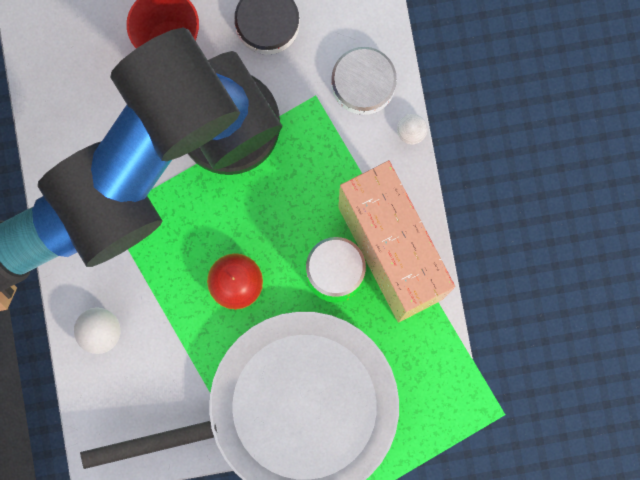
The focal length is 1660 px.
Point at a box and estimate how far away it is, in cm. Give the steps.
Location: (394, 241)
Opposite edges: (359, 175), (427, 306)
Span in the image = sqrt((427 - 359)**2 + (306 - 175)**2) = 148 px
True span ~ 17.5 cm
Distance from the camera = focal length * true span / span in the image = 1660 * 17.5 / 148 = 196.3 cm
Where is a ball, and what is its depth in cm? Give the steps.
Location: (97, 330)
Opposite edges: (74, 331), (120, 331)
Span in the image = 120 - 74 = 46 px
True span ~ 5.8 cm
Distance from the camera = focal length * true span / span in the image = 1660 * 5.8 / 46 = 209.3 cm
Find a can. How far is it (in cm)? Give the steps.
Location: (335, 269)
Opposite edges: (336, 237), (336, 301)
Span in the image = 301 - 237 = 64 px
True span ~ 8.0 cm
Distance from the camera = focal length * true span / span in the image = 1660 * 8.0 / 64 = 207.5 cm
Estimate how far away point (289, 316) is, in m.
2.11
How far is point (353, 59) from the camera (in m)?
2.15
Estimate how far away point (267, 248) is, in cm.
215.9
